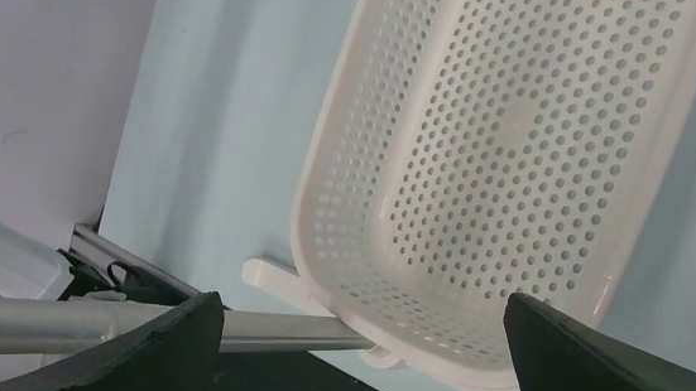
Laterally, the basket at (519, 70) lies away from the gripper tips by 12.0 cm right.
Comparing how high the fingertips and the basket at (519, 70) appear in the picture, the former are lower.
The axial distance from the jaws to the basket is 26.1 cm.
